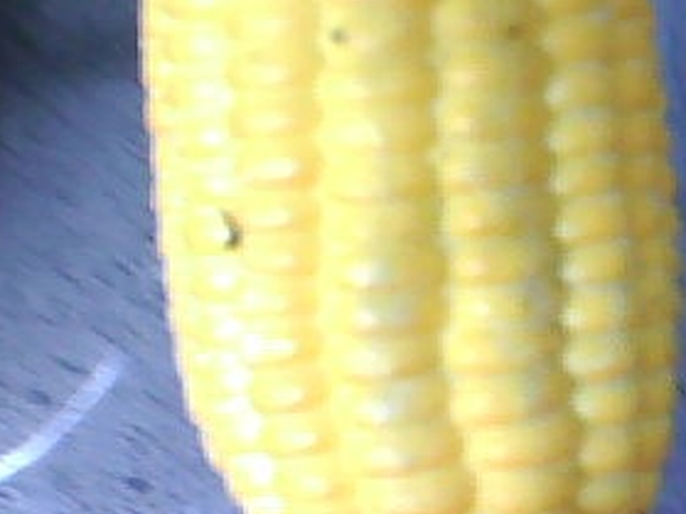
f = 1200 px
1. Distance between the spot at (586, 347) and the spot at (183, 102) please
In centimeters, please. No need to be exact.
4 cm.
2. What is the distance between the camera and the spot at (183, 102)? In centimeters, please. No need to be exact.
10 cm.
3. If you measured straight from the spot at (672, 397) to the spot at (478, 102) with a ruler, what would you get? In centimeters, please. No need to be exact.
3 cm.
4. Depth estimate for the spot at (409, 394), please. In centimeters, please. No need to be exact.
9 cm.
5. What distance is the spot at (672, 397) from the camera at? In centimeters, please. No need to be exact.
10 cm.
